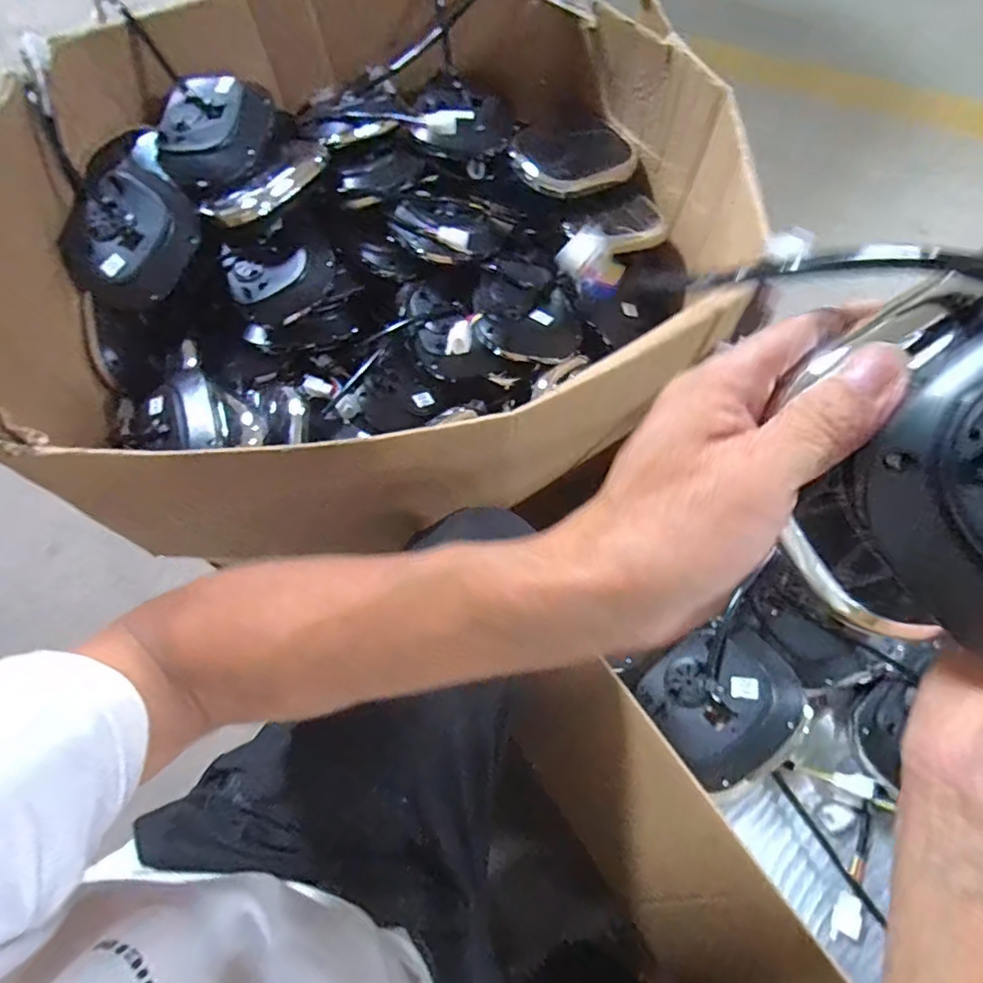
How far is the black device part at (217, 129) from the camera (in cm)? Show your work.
Edge pixels: (198, 76), (198, 197)
Physical span: about 13.0 cm
Span in pixels = 197 - 76 = 121 px
Focal length: about 570 px
Depth = focal length * physical span / span in pixels = 570 * 13.0 / 121 = 61.2 cm
